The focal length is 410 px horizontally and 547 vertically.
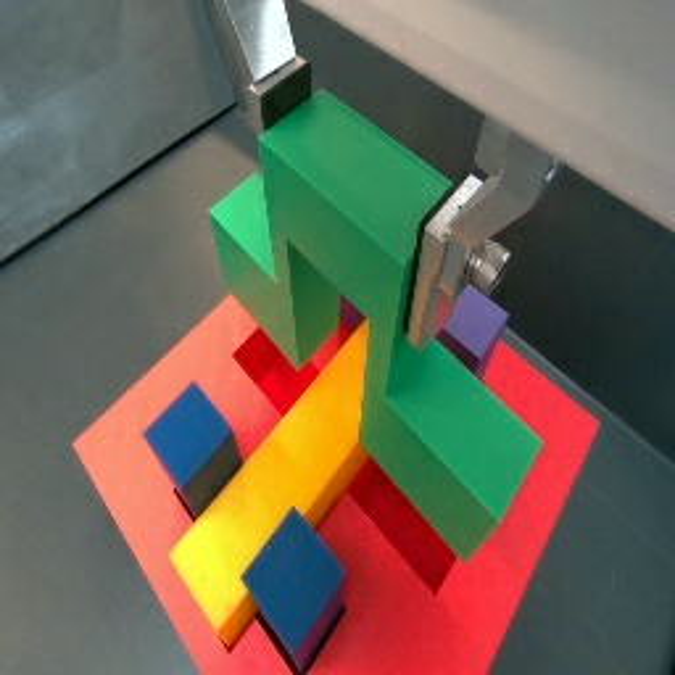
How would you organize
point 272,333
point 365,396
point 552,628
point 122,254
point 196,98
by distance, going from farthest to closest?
point 196,98, point 122,254, point 552,628, point 272,333, point 365,396

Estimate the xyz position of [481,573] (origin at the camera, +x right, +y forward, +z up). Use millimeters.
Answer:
(80, 216, -94)

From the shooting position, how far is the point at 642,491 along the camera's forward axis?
29.2 centimetres

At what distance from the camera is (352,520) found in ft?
0.748

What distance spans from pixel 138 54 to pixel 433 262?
0.463 m

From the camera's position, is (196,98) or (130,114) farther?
(196,98)

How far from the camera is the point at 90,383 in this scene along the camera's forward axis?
0.328m

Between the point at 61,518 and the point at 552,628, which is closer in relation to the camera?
the point at 552,628

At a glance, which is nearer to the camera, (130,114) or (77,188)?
(77,188)

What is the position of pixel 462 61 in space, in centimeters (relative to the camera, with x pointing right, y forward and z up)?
(2.4, 7.3, 3.7)

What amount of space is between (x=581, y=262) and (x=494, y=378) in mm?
94

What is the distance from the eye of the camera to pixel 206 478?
194 millimetres

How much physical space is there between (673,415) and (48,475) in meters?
0.446

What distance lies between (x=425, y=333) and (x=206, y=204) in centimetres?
35.0

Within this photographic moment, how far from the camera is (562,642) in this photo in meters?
0.250

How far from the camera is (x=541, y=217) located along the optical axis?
29.5cm

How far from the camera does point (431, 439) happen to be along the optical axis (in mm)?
148

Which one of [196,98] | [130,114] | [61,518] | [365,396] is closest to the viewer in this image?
[365,396]

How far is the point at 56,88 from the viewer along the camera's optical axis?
40.4 centimetres

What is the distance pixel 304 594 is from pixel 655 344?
0.267m

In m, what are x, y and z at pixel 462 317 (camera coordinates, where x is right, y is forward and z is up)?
(0.071, 0.221, 0.008)

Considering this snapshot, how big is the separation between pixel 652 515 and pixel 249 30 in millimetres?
339

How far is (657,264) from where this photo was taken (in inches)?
10.03
